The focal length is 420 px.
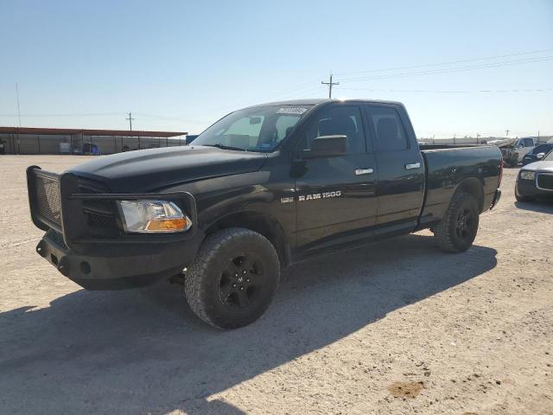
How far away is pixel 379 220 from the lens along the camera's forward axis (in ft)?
14.8

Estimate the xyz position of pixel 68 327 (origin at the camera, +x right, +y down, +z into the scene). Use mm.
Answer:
(-1683, 969, 3428)

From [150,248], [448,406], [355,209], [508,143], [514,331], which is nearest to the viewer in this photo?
[448,406]

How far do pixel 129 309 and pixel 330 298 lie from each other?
6.11 ft

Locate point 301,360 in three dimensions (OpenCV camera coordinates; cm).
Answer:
(18, 106, 292)

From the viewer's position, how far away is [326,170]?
154 inches

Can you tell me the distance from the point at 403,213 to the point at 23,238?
540 cm

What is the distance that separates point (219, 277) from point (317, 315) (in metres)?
1.01

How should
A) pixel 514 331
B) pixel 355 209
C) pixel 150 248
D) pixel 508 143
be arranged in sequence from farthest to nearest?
pixel 508 143 → pixel 355 209 → pixel 514 331 → pixel 150 248

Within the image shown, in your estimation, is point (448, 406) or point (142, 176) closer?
point (448, 406)

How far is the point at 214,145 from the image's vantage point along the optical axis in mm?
4301

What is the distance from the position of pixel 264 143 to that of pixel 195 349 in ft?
6.26

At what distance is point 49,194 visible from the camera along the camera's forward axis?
345 centimetres

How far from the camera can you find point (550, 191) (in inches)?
370

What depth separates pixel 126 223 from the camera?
287cm

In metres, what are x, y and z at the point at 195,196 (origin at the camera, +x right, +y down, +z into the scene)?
(-0.58, -0.08, 3.03)

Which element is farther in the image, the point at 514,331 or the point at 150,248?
the point at 514,331

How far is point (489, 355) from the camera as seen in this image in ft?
9.83

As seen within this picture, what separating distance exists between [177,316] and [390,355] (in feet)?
5.85

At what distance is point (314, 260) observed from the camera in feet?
17.5

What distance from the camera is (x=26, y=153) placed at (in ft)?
161

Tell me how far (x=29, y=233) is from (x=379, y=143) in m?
5.43

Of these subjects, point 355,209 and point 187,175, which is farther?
point 355,209
